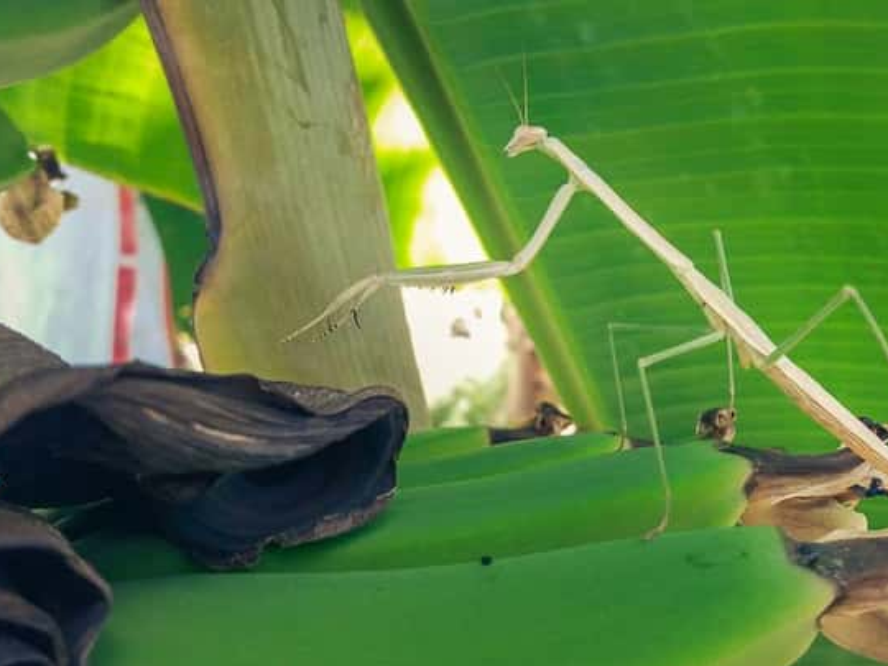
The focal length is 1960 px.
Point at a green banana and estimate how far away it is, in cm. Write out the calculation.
Position in the image: (490, 518)
Edge pixels: (81, 553), (747, 479)
Span in the image = √((747 − 81)² + (553 − 479)²) = 670 px
Physical span ≈ 9.1 cm
Distance from the camera = focal length × physical span ÷ span in the image = 1960 × 9.1 ÷ 670 = 26.6 cm
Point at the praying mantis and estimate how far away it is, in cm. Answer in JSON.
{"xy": [701, 295], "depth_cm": 33.1}
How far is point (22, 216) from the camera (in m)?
0.370
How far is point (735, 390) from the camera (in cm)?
36.2
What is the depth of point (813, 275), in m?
0.350
